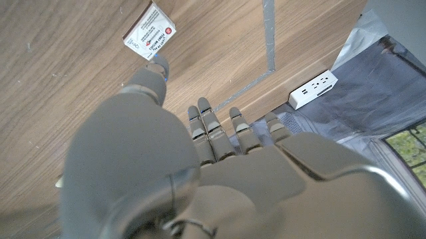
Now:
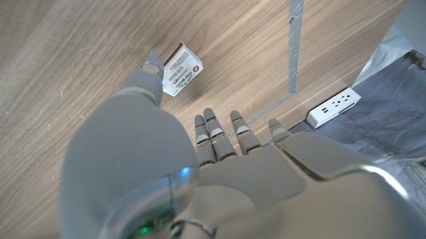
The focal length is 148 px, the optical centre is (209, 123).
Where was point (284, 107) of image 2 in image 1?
[265, 86]
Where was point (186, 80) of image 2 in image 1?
[159, 43]
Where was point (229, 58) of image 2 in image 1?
[203, 24]
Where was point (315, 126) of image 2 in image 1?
[295, 107]
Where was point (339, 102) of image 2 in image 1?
[317, 84]
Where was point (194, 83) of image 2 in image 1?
[169, 48]
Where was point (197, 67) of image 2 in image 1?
[169, 29]
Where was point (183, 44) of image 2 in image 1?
[153, 2]
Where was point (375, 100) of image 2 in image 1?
[351, 83]
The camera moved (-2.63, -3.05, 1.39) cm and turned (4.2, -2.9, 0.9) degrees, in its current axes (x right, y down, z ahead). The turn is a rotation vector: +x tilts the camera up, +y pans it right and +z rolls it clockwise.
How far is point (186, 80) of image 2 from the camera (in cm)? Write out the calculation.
Same point in image 1: (159, 43)
Lens distortion: small, but non-square pixels can throw off triangulation
Estimated depth ≈ 18.6 cm
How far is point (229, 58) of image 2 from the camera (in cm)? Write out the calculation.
Same point in image 1: (203, 24)
Lens distortion: small, but non-square pixels can throw off triangulation
Estimated depth ≈ 20.4 cm
